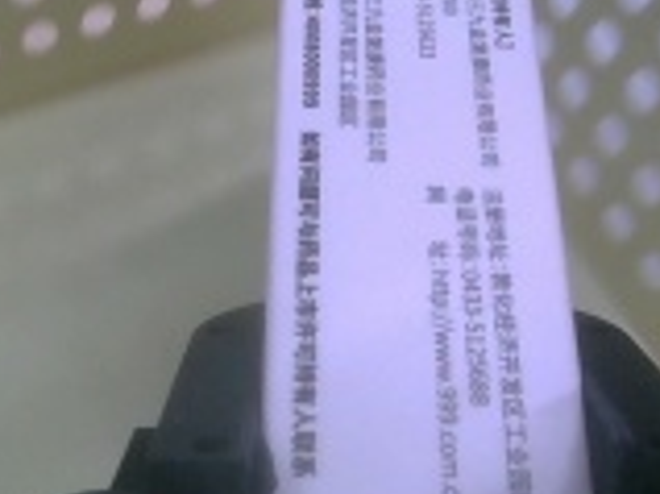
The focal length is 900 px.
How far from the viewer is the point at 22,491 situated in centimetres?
19.0

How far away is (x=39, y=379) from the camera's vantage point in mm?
203

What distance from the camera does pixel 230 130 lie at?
24.3cm

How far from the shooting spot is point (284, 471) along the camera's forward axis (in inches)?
3.00

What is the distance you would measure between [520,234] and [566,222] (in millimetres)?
155

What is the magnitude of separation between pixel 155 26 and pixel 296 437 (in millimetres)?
182

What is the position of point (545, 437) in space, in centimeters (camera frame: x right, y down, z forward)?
(1.9, 1.7, 7.8)

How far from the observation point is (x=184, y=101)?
0.804 feet

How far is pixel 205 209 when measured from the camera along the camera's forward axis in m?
0.230

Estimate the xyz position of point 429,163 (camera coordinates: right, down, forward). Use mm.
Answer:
(10, -8, 92)

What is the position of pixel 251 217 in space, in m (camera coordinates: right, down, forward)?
(-0.020, -0.007, 0.230)

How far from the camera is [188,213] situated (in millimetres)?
229

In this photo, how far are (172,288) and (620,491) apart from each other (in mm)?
158

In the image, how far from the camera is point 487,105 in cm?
9.7

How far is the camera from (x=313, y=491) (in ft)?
0.246
